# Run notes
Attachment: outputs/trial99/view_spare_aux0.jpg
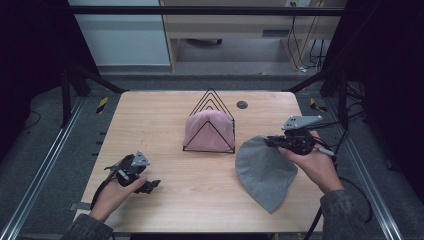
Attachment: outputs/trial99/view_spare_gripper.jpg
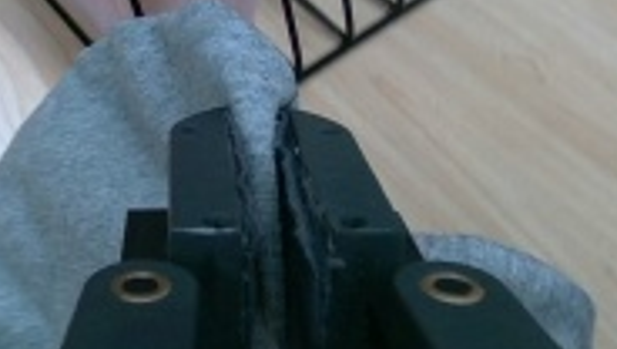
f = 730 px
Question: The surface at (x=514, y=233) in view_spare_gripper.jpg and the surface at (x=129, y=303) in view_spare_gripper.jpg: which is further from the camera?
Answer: The surface at (x=514, y=233) in view_spare_gripper.jpg.

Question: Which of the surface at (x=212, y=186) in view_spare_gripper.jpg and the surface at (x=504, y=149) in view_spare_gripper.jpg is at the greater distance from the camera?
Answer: The surface at (x=504, y=149) in view_spare_gripper.jpg.

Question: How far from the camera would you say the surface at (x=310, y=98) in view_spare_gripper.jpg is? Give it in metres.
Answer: Around 0.315m.

